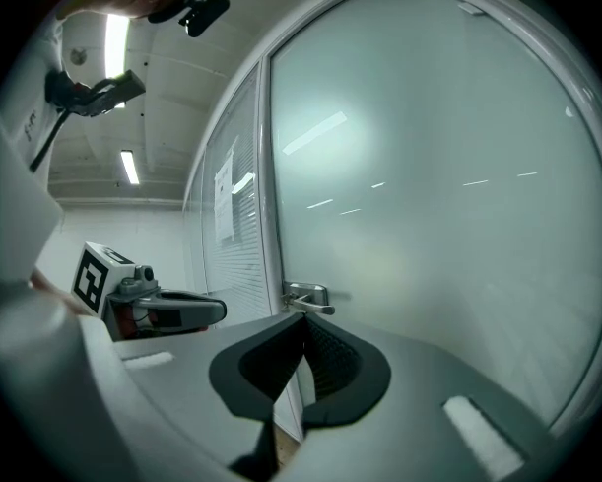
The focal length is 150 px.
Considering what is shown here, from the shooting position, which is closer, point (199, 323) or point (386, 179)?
point (199, 323)

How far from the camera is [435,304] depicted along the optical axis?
0.667 ft

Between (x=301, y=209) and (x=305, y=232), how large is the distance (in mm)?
70

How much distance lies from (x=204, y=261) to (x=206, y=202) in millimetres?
549

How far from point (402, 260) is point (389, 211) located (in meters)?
0.100

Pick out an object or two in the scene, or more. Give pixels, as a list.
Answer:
- handle (305, 300)

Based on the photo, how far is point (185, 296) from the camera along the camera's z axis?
0.543 ft

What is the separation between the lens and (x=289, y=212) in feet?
1.534

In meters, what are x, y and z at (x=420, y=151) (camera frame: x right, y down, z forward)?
(0.224, -0.170, 0.207)

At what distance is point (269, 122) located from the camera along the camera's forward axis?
0.511 meters

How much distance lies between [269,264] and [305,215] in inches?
7.91

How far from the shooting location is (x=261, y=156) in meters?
0.495

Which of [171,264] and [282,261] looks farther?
[171,264]

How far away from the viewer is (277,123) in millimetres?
493

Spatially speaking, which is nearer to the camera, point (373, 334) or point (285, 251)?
point (373, 334)

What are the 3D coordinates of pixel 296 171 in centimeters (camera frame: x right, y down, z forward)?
(-1.6, -21.9, 43.8)

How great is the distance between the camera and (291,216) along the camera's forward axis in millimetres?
463

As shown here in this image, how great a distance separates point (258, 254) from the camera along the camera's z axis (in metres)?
0.505
